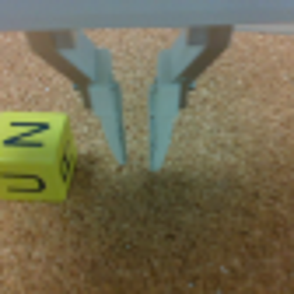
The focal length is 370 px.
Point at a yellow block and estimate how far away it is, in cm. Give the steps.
Pixel: (36, 152)
Edge pixels: (38, 113), (38, 197)
Size in the image = 197 − 113 = 84 px
Actual size ≈ 4.3 cm
Distance = focal length × actual size / size in the image = 370 × 4.3 / 84 = 18.9 cm
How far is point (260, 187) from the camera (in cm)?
20.5
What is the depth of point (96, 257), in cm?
17.9
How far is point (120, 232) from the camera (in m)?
0.19
